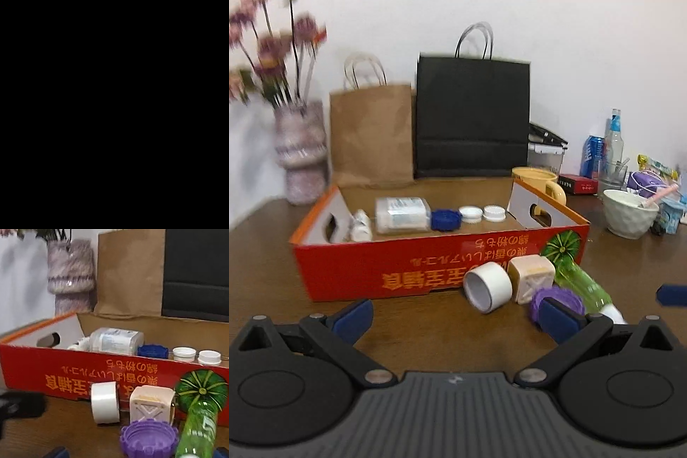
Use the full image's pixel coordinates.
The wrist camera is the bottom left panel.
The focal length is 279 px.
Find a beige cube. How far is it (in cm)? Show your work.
Location: (152, 408)
Edge pixels: (129, 403), (171, 404)
Span in pixels = √((171 - 129)² + (404 - 403)²) = 42 px
Physical span ≈ 4.3 cm
Depth = focal length · physical span / span in pixels = 279 · 4.3 / 42 = 28.6 cm
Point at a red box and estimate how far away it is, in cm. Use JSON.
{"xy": [37, 374], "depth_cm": 35.4}
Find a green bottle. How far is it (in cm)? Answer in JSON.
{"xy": [199, 426], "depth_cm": 24.9}
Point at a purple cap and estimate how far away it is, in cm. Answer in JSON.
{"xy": [149, 441], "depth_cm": 24.8}
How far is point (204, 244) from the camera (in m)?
0.527
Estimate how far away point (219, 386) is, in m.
0.282
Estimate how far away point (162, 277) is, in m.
0.622
